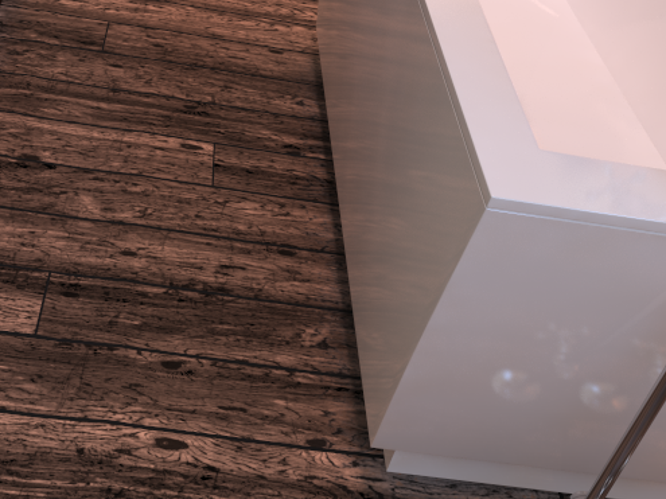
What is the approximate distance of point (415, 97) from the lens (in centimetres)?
183

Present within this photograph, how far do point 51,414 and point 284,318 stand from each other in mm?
535

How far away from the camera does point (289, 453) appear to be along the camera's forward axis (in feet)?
6.37

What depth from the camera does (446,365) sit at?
1623mm

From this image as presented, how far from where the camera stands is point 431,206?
63.8 inches

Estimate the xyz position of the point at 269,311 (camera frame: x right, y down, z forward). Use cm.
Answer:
(-12, 12, 226)

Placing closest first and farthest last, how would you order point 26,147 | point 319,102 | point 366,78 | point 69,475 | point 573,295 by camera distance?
point 573,295, point 69,475, point 366,78, point 26,147, point 319,102

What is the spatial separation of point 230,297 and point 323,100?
99 cm

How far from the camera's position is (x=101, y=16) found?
10.8 ft

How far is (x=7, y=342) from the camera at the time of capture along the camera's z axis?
2.02m

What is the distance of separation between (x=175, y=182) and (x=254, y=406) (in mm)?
745

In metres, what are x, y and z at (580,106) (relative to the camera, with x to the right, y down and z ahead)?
(0.53, -0.30, 2.64)

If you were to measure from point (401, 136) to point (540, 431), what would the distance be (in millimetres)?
495

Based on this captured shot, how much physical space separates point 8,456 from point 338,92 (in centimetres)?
120

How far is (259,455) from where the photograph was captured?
75.6 inches

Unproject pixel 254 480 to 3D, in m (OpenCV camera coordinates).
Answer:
(-0.12, 0.37, 1.87)

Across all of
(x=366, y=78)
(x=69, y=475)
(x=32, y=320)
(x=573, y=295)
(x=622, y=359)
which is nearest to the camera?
(x=573, y=295)

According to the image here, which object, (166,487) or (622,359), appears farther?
(166,487)

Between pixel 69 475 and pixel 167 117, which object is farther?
pixel 167 117

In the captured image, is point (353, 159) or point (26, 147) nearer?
point (353, 159)

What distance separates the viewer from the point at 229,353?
2129 millimetres

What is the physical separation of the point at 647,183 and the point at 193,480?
822mm

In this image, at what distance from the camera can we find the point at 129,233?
239 centimetres
